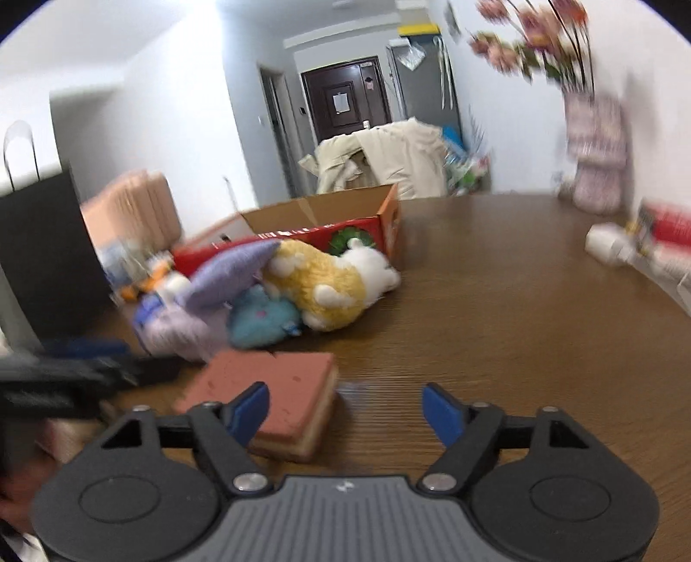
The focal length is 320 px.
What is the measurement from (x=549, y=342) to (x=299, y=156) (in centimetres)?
431.2

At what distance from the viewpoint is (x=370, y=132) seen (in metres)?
1.106

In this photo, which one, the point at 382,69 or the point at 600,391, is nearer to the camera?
the point at 600,391

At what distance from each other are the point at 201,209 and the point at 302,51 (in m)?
2.997

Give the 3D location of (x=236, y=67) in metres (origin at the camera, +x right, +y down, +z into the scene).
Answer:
(-1.090, -2.400, 2.332)

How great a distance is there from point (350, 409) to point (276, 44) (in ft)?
15.665

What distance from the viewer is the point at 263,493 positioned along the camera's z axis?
5.4 cm

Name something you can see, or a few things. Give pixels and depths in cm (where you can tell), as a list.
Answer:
- sponge [284, 384]: 20.1 cm
- black bag [43, 250]

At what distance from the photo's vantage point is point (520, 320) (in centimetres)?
25.3

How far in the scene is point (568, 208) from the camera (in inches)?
18.92

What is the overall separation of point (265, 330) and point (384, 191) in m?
0.370

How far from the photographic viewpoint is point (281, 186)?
3384mm

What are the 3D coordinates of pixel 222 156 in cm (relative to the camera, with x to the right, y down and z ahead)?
(-117.8, -146.4, 260.4)

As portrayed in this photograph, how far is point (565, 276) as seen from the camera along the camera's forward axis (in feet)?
0.966

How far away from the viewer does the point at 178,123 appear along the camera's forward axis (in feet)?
8.030

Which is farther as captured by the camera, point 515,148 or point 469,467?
point 515,148

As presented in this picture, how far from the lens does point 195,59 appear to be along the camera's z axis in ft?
6.786

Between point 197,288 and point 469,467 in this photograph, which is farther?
point 197,288
